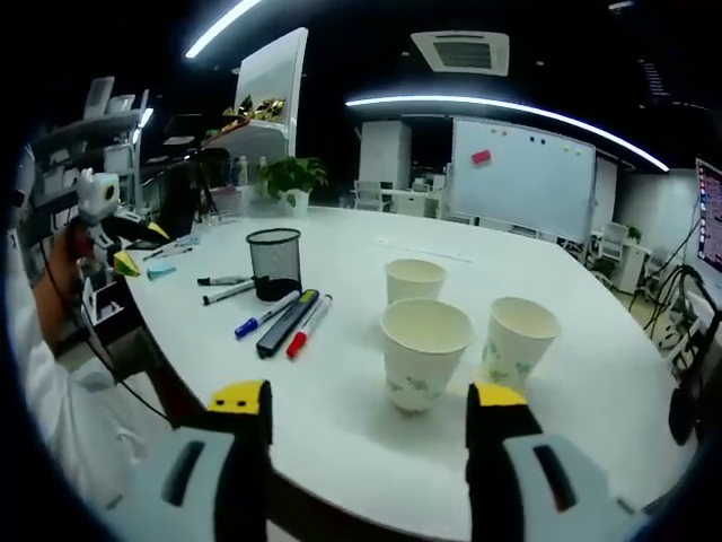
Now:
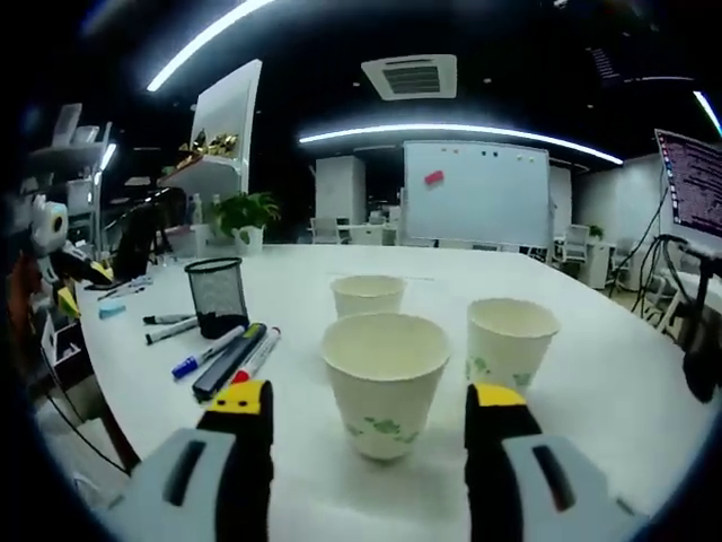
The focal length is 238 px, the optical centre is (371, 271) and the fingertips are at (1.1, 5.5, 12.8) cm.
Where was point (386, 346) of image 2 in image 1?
[425, 324]
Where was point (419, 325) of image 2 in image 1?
[453, 313]
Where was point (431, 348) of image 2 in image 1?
[459, 332]
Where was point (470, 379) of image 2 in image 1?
[485, 360]
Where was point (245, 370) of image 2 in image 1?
[303, 332]
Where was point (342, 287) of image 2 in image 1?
[393, 270]
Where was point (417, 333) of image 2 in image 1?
[451, 319]
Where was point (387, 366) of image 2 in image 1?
[424, 340]
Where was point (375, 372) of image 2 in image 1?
[414, 343]
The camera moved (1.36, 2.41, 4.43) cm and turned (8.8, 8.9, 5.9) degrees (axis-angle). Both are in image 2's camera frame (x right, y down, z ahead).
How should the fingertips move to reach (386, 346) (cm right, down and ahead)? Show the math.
Same point in image 1: (425, 324)
Lens distortion: small
With the camera's turn undone = (425, 324) rotated by (-8.8, -8.9, -5.9) degrees = (396, 358)
Disparity in y = 358 - 346 = 12 px
Pixels from centre = 358 - 271 = 87 px
Depth = (focal length * move down - pixels from centre * move ahead) / disparity = (238 * 2.41 - 87 * 4.43) / 12 = (573.58 - 385.41) / 12 = 188.17 / 12 = 15.7 cm
Right of the camera: about 1.1 cm
Down from the camera: about 5.1 cm
Offset = (right, down, depth) - fingertips = (1.1, 5.1, 15.7) - (1.1, 5.5, 12.8) = (0.0, -0.4, 2.9) cm
If I closed now, would that point be between the fingertips? no
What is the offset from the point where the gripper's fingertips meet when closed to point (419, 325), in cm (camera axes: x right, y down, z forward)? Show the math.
Same point in image 1: (453, 313)
Lens distortion: small
With the camera's turn undone = (453, 313) rotated by (-8.8, -8.9, -5.9) degrees = (421, 343)
Disparity in y = 343 - 325 = 18 px
Pixels from centre = 343 - 271 = 72 px
Depth = (focal length * move down - pixels from centre * move ahead) / disparity = (238 * 2.41 - 72 * 4.43) / 18 = (573.58 - 318.96) / 18 = 254.62 / 18 = 14.1 cm
Right of the camera: about 3.0 cm
Down from the camera: about 3.3 cm
Offset = (right, down, depth) - fingertips = (3.0, 3.3, 14.1) - (1.1, 5.5, 12.8) = (1.9, -2.2, 1.3) cm
If I closed now, would that point be between the fingertips? no
